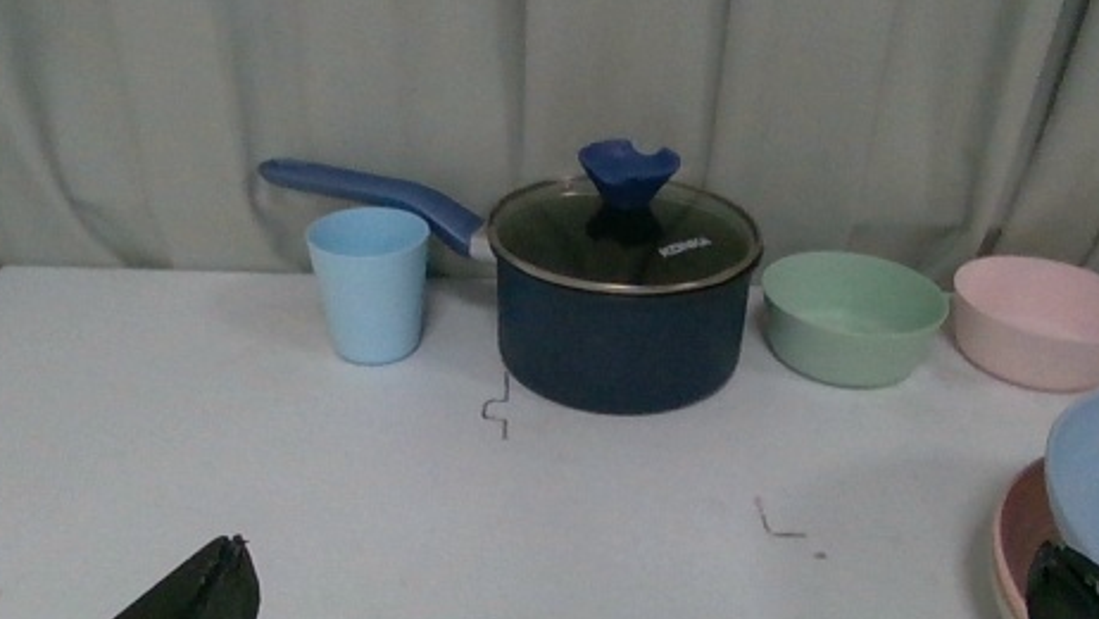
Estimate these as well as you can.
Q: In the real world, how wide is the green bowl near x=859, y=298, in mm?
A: 112
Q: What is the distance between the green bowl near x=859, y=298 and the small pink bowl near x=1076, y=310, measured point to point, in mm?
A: 150
